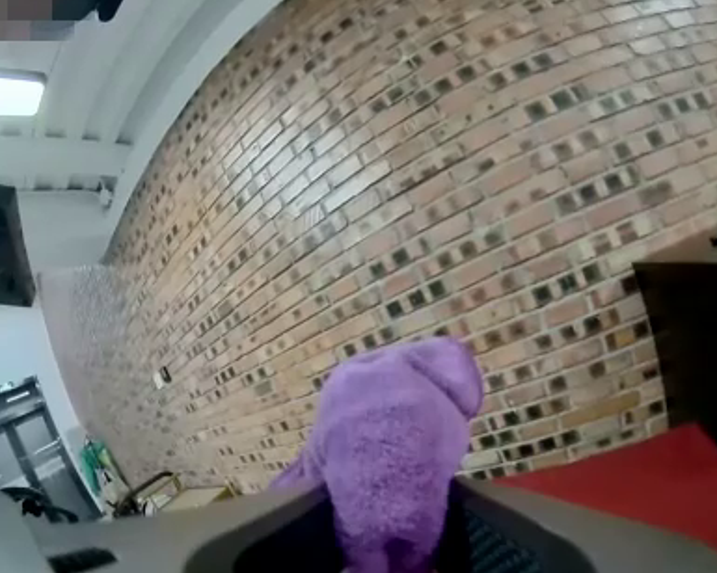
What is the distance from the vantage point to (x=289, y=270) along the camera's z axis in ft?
3.187

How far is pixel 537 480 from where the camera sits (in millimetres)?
398

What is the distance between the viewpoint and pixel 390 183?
0.777 m

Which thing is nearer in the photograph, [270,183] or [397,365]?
[397,365]

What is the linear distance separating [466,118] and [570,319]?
0.587 meters

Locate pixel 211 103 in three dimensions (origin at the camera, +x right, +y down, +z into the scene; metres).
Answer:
(-0.659, -0.828, 1.115)

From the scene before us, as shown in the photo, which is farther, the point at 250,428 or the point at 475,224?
the point at 250,428

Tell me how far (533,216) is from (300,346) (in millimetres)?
835

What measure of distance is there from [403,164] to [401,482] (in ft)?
2.613

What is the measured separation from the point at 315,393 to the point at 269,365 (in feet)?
0.768

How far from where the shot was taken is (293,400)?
1.035 meters

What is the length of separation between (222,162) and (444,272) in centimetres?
98.6

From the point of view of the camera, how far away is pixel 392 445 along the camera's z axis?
0.082 m

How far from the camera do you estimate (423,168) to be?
730 millimetres

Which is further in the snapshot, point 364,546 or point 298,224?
point 298,224

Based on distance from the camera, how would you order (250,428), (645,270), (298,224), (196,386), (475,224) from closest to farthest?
(645,270)
(475,224)
(298,224)
(250,428)
(196,386)

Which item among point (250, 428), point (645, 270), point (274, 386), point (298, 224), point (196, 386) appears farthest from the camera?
point (196, 386)

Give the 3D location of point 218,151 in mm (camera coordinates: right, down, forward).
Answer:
(-582, -571, 1099)

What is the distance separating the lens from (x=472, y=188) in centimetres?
67.7

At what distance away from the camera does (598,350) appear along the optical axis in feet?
1.800

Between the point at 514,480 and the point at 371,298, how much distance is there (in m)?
0.609

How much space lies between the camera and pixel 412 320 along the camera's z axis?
78.1 cm

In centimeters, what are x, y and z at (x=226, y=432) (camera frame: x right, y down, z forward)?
(-72.6, 75.0, 130.8)
